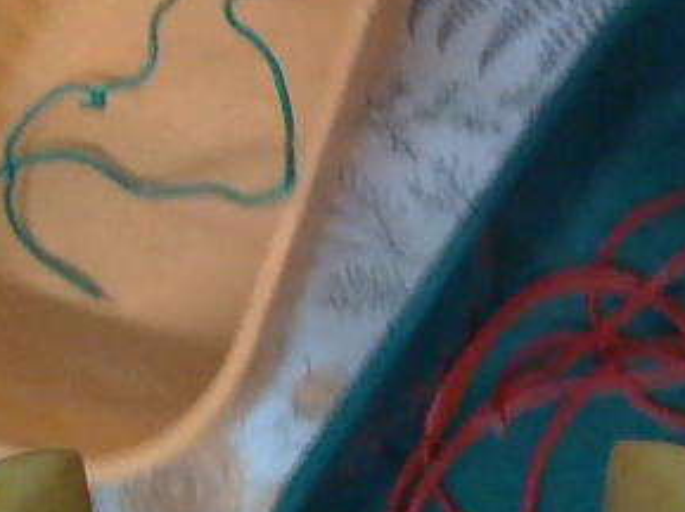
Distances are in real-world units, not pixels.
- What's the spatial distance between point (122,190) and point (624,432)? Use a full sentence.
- The real-world distance between point (122,190) and point (624,432) is approximately 19.0 centimeters.
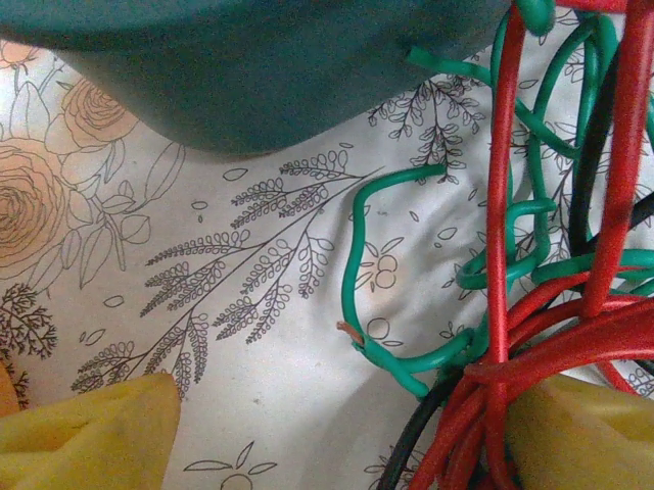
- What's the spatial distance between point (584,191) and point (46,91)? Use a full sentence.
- The real-world distance between point (584,191) and point (46,91) is approximately 15.0 centimeters.
